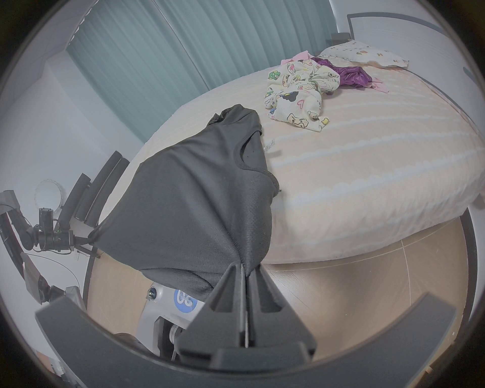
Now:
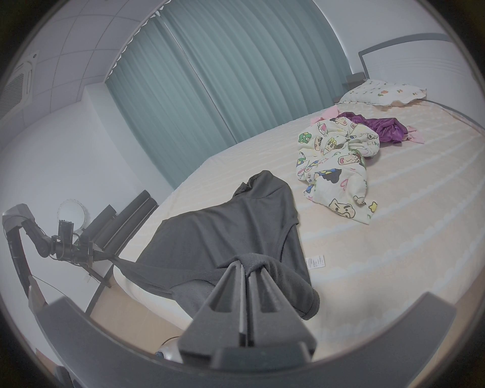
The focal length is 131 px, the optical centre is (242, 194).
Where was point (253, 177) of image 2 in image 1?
[226, 110]
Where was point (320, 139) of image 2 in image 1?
[287, 76]
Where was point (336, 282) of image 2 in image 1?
[291, 165]
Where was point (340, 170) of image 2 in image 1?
[297, 92]
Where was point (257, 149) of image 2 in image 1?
[230, 92]
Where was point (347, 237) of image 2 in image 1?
[301, 138]
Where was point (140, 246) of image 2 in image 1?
[120, 193]
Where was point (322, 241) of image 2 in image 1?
[280, 142]
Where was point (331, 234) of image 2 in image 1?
[288, 138]
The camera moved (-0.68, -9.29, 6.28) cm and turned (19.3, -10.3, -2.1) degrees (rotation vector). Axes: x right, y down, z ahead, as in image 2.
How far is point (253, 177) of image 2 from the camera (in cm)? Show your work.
In image 1: (226, 110)
Lens distortion: too large to triangulate
Depth ≈ 46.5 cm
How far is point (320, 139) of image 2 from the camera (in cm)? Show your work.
In image 1: (287, 76)
Lens distortion: too large to triangulate
Depth ≈ 35.0 cm
